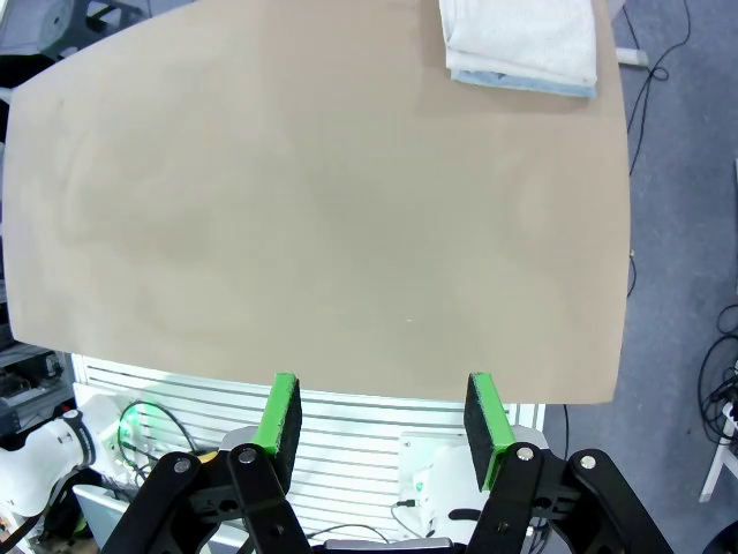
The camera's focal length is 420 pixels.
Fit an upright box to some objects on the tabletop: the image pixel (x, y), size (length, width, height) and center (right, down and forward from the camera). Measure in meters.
- light blue folded cloth: [491, 79], [0.178, 0.017, 0.021], [0.185, -0.232, 0.439] m

